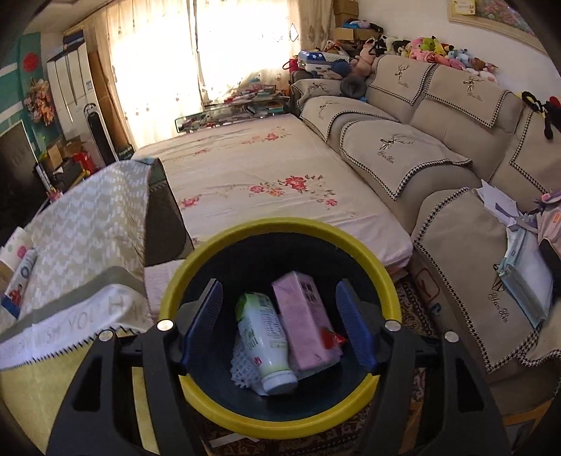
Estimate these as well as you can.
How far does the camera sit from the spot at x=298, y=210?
roughly 98.5 centimeters

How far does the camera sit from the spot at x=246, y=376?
roughly 22.4 centimeters

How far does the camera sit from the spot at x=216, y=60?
roughly 181.2 centimeters

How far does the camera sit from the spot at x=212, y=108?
roughly 206.8 centimeters

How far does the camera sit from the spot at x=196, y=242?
roughly 88.6 centimeters

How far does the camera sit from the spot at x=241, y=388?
roughly 21.3 centimeters

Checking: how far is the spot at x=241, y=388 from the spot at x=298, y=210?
roughly 83.4 centimeters

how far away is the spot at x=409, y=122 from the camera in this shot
roughly 119.7 centimeters

